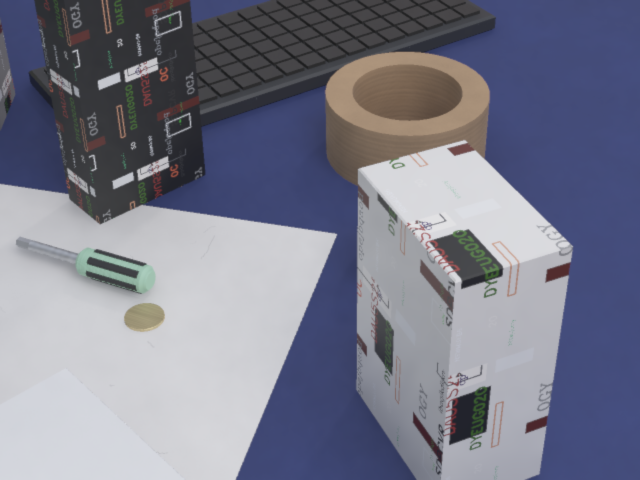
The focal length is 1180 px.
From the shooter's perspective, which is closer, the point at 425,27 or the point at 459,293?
the point at 459,293

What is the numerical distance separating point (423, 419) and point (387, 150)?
255 mm

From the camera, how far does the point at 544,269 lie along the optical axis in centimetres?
51.3

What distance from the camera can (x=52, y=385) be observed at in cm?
55.5

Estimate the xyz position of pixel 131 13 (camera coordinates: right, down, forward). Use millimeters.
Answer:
(-114, -137, 713)

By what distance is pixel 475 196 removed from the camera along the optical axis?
0.54 meters

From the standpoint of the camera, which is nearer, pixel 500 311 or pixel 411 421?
pixel 500 311

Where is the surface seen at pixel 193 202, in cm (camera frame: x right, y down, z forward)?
(-8.5, -2.5, 79.6)

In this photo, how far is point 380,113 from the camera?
86.5 cm

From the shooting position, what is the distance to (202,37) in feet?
3.10

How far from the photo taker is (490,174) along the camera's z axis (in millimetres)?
556

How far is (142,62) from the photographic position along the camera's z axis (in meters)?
0.74

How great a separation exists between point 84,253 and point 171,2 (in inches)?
6.45

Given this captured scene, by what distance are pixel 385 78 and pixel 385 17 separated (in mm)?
138

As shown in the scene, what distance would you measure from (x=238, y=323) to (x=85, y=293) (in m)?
0.10

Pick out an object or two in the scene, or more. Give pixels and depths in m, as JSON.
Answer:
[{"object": "screwdriver", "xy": [100, 265], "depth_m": 0.716}, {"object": "coin", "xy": [144, 317], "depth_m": 0.700}]

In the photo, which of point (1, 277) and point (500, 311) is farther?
point (1, 277)

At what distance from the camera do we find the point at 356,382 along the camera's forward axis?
65.8 centimetres
